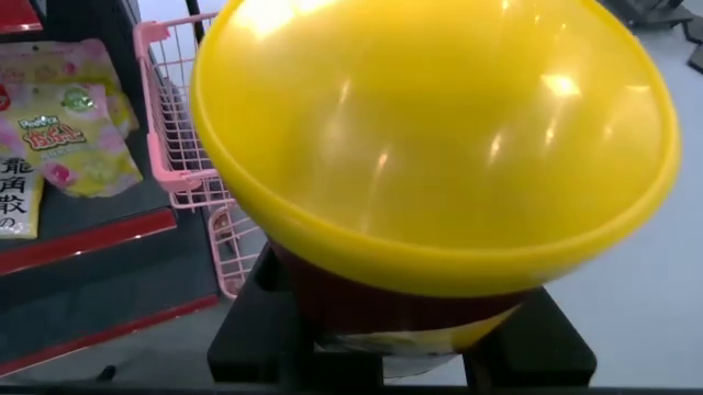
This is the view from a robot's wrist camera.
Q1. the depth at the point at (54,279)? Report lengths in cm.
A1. 92.2 cm

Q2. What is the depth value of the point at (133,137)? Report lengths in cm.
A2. 65.8 cm

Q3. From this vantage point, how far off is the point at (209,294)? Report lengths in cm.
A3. 96.8 cm

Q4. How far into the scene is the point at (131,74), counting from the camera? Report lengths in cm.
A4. 60.4 cm

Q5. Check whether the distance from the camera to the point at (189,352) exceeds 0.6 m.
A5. Yes

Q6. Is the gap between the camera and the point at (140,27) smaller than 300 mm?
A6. No

